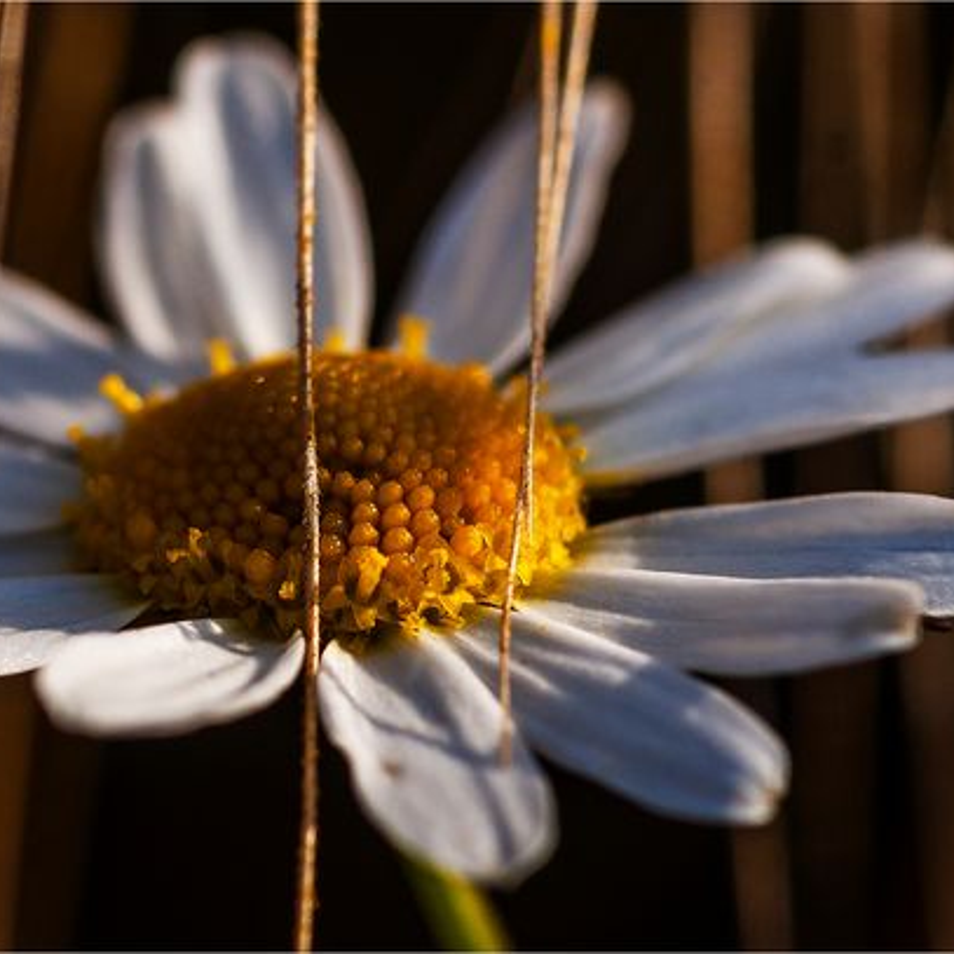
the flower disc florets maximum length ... 1.5 centimetres.
